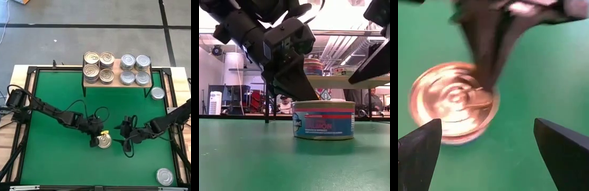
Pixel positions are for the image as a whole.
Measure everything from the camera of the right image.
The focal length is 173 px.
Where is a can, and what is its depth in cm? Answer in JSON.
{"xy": [454, 100], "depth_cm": 18.8}
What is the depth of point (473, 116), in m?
0.183
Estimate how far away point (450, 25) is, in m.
0.312
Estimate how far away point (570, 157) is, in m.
0.073
